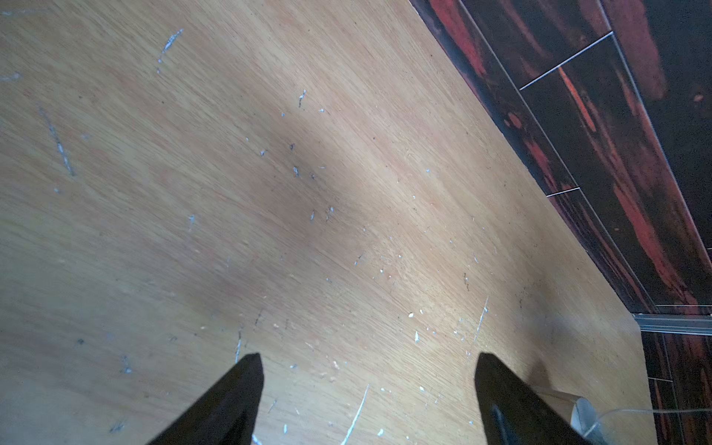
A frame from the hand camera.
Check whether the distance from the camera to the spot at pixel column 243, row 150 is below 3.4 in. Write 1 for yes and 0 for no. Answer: 0
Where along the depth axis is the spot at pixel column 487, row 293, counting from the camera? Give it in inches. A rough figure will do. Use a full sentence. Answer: From the lens, the spot at pixel column 487, row 293 is about 12 in away.
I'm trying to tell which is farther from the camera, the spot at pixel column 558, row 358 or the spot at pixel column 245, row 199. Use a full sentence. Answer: From the camera's viewpoint, the farther of the spot at pixel column 558, row 358 and the spot at pixel column 245, row 199 is the spot at pixel column 558, row 358.
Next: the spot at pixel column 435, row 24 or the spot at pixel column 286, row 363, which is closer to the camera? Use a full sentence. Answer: Of the two, the spot at pixel column 435, row 24 and the spot at pixel column 286, row 363, the one nearest the camera is the spot at pixel column 286, row 363.
